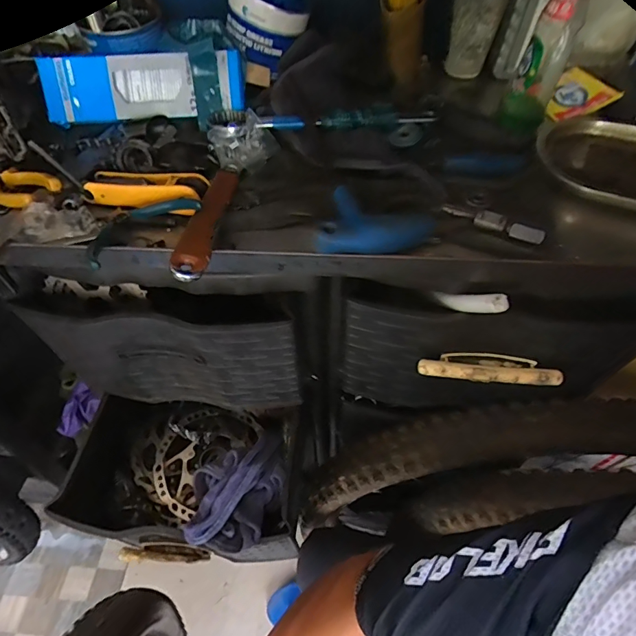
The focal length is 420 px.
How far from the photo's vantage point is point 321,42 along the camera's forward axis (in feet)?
1.833

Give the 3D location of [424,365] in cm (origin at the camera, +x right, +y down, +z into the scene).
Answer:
(10.8, 4.7, 42.3)

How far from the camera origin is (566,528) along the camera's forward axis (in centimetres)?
23.3

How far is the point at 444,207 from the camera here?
1.279 feet

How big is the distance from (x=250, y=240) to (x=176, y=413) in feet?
1.191

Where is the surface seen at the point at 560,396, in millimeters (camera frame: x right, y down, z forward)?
(278, 90, 479)

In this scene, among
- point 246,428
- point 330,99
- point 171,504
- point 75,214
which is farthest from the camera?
point 246,428

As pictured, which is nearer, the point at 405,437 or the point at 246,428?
the point at 405,437

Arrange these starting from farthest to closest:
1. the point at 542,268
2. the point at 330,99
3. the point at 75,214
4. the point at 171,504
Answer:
the point at 171,504 → the point at 330,99 → the point at 75,214 → the point at 542,268

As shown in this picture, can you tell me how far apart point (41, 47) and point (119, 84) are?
15.4 centimetres

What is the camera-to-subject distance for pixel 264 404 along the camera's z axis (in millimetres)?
531

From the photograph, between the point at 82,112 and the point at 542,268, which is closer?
the point at 542,268

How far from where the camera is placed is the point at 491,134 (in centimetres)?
46.1

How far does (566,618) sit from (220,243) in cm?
35.7

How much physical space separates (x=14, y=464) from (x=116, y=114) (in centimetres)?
79.4

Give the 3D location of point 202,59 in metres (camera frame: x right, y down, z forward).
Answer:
(-0.126, -0.284, 0.460)

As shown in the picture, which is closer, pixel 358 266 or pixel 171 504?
pixel 358 266

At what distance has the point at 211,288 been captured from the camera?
1.316 feet

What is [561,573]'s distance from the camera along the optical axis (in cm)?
22.2

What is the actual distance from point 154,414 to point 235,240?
38.2 cm

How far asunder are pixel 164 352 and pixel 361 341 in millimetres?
214

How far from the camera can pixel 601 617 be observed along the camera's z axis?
0.644ft

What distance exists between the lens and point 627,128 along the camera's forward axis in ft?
1.506
